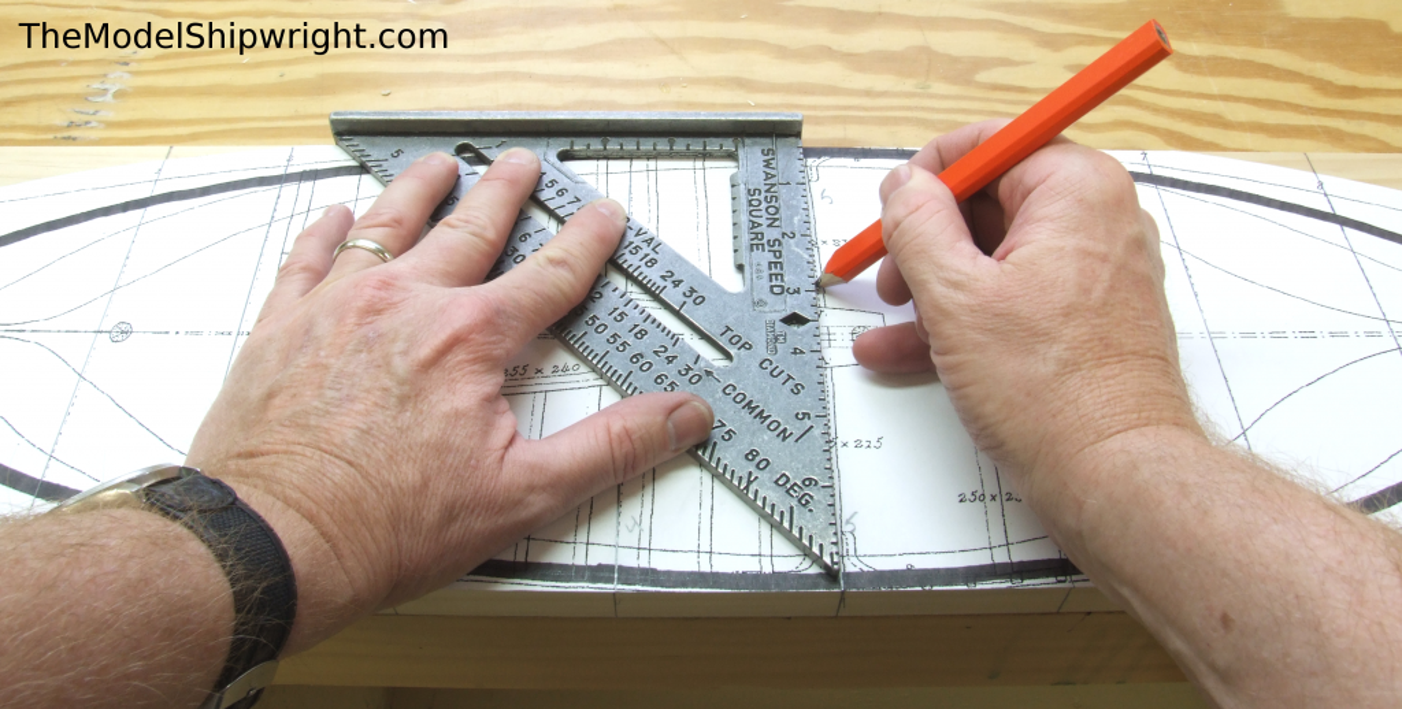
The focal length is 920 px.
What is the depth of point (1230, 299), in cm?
41.0
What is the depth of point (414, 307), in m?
0.34
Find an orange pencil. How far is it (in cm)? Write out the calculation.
Position in the image: (1019, 137)
Edge pixels: (818, 284), (1165, 34)
Size in pixels = sqrt((1165 - 818)**2 + (284 - 34)**2) = 428 px
True size ~ 15.5 cm
Distance = focal length * true size / size in pixels = 920 * 15.5 / 428 = 33.3 cm
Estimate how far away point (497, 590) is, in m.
0.34
